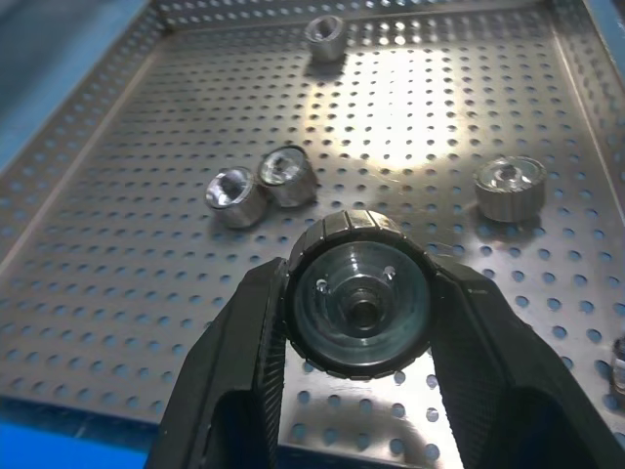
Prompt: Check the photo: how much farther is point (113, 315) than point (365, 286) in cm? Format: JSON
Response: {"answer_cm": 13.8}

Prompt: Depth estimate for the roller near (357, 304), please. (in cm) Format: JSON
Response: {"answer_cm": 8.9}

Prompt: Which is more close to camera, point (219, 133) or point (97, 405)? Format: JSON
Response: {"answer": "point (97, 405)"}

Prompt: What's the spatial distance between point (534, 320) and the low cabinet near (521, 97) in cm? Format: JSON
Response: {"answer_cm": null}

